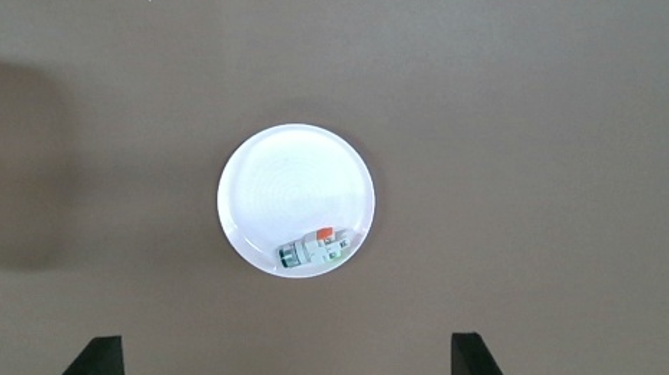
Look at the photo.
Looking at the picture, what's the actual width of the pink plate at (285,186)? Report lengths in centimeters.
about 18.5 centimeters

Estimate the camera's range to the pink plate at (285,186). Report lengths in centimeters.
about 66.6 centimeters

